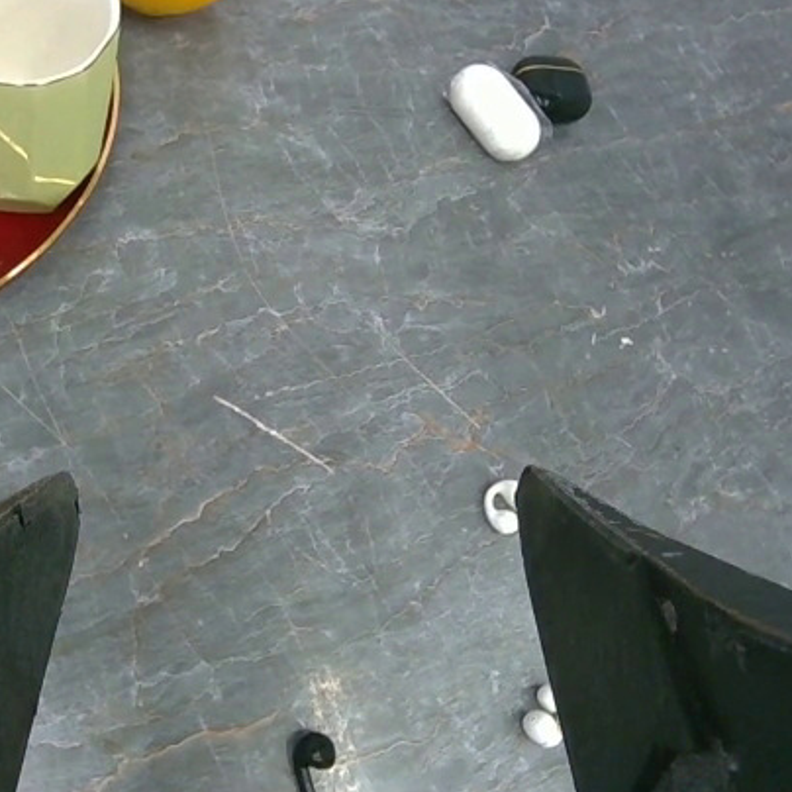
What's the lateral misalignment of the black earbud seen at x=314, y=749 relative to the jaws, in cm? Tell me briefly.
About 0.6 cm to the right.
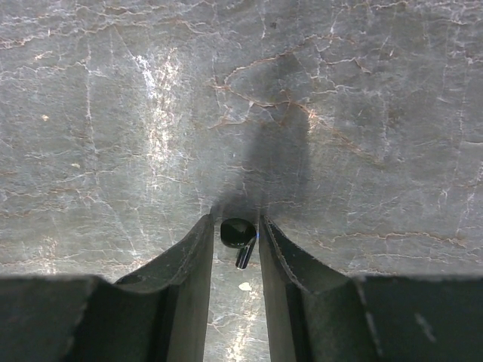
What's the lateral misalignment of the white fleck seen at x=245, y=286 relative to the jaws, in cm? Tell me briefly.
About 0.5 cm to the right.
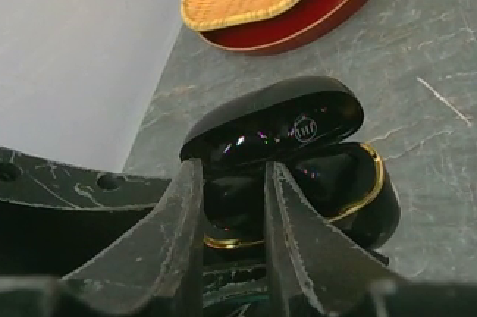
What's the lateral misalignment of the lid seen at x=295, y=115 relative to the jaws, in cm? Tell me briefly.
About 1.6 cm to the right.
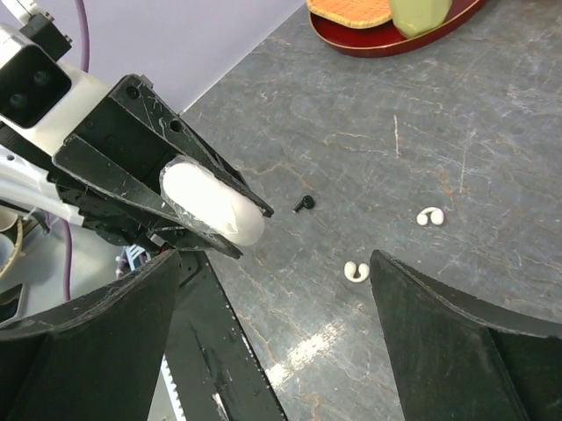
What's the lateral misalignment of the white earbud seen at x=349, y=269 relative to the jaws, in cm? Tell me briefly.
About 8.4 cm to the right.
